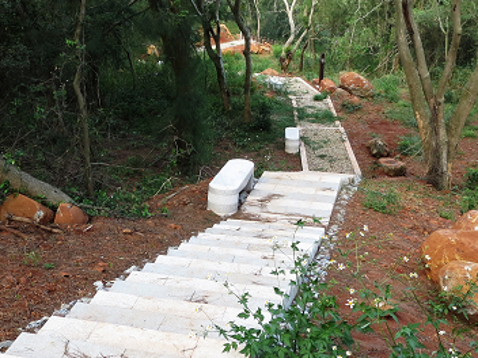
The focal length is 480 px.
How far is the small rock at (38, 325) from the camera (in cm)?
295.7
